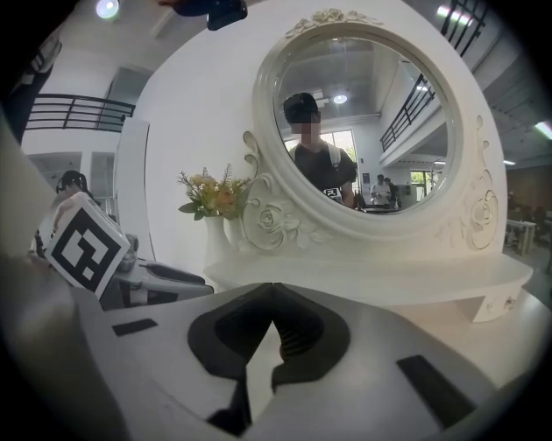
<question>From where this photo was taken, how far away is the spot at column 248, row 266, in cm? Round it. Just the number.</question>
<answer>28</answer>
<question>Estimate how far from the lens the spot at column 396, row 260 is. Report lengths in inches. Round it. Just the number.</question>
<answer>8</answer>
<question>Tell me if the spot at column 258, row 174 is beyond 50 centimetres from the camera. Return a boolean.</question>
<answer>false</answer>
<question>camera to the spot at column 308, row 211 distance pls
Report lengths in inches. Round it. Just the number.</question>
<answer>10</answer>
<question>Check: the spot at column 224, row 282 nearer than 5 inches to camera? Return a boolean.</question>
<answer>false</answer>
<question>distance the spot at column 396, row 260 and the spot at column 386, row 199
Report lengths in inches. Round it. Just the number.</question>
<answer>5</answer>
